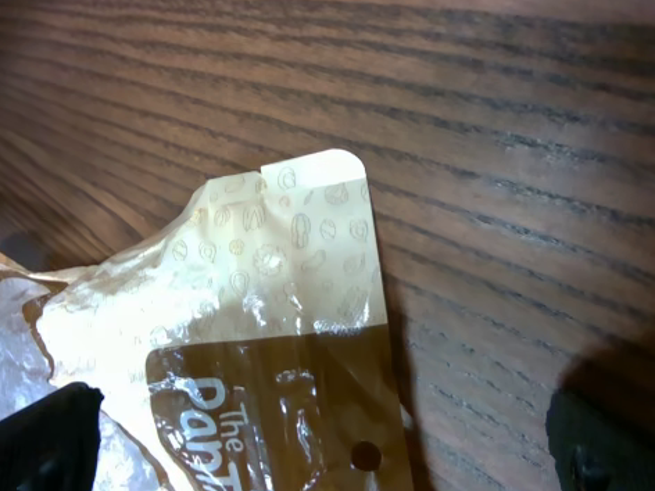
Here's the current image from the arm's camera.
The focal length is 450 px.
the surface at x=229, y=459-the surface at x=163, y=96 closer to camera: The surface at x=229, y=459.
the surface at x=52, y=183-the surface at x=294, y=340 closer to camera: The surface at x=294, y=340.
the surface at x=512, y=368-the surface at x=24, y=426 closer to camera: The surface at x=24, y=426.
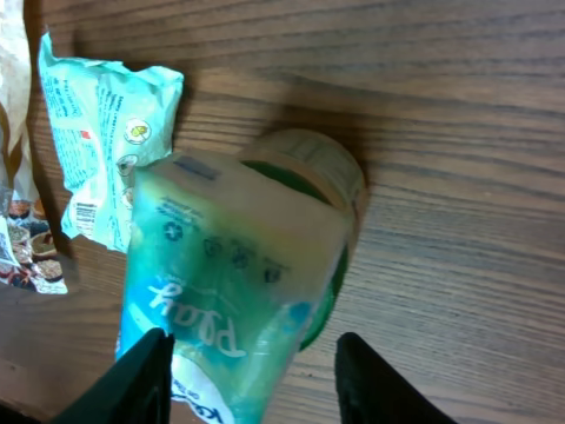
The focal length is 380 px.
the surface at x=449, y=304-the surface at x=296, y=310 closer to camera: The surface at x=296, y=310.
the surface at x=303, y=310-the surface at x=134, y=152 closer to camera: The surface at x=303, y=310.
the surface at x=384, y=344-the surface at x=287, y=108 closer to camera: The surface at x=287, y=108.
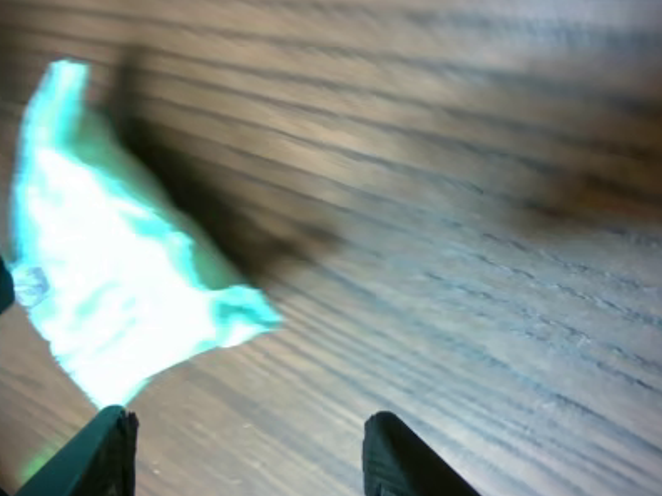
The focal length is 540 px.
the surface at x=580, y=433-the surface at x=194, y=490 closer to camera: The surface at x=580, y=433.
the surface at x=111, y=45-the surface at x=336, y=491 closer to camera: The surface at x=111, y=45.
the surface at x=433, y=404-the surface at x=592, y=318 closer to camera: The surface at x=592, y=318.
